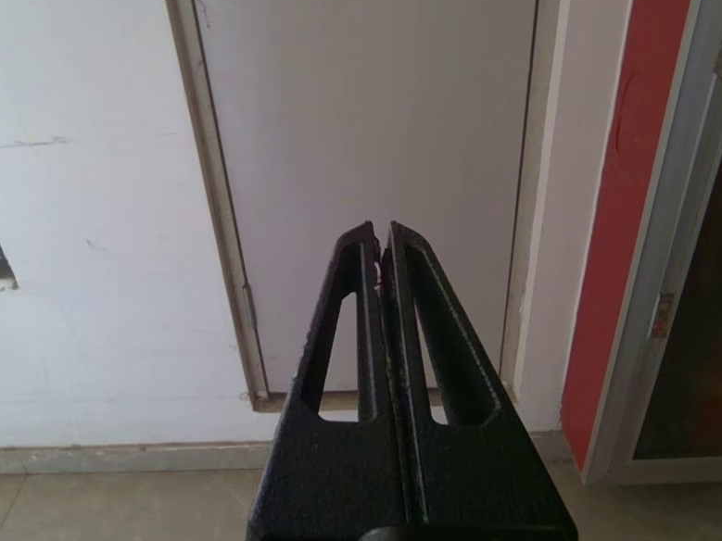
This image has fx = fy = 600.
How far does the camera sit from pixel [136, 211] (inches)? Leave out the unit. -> 41.2
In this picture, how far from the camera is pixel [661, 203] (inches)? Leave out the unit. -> 32.6
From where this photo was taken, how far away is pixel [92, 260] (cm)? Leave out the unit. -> 110.3
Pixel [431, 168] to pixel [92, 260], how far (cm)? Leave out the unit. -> 64.4
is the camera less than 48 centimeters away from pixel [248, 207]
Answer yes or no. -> No.
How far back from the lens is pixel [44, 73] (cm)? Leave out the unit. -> 90.2
